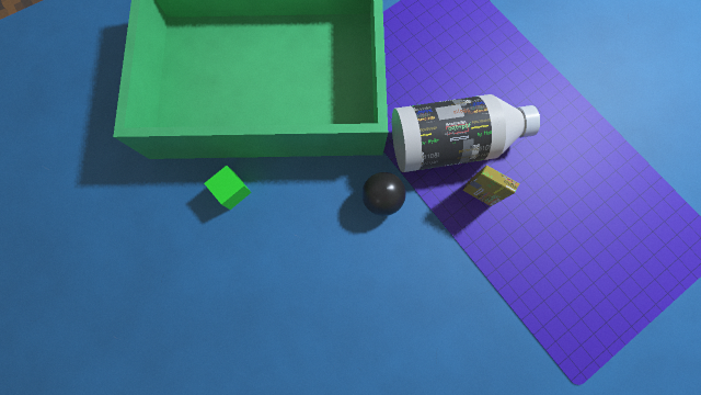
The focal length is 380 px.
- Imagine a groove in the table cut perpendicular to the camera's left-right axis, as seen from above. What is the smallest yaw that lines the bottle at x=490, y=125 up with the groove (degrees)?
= 82
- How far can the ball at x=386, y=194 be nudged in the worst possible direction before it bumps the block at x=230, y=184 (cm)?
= 11.4
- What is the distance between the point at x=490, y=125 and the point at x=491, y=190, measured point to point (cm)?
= 5.9
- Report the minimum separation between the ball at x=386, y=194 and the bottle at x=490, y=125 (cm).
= 0.7
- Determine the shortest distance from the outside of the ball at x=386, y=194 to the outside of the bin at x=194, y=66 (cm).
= 2.6
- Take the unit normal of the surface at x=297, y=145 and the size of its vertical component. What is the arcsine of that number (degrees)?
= 0
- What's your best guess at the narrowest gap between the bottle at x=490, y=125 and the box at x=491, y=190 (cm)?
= 1.3
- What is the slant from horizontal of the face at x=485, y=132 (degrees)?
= 28
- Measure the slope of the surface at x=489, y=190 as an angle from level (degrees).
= 90
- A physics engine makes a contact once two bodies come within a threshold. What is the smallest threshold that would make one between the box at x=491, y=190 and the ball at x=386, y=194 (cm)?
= 6.2
